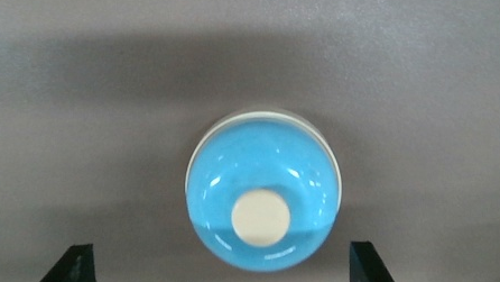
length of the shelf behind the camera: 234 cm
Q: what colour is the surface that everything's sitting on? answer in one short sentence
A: the surface is grey.
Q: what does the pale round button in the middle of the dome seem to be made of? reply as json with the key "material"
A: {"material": "plastic"}
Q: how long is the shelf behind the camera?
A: 234 cm long
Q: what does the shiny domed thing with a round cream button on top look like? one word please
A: bell
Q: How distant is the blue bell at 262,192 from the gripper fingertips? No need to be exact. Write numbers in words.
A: Thirty-five millimetres
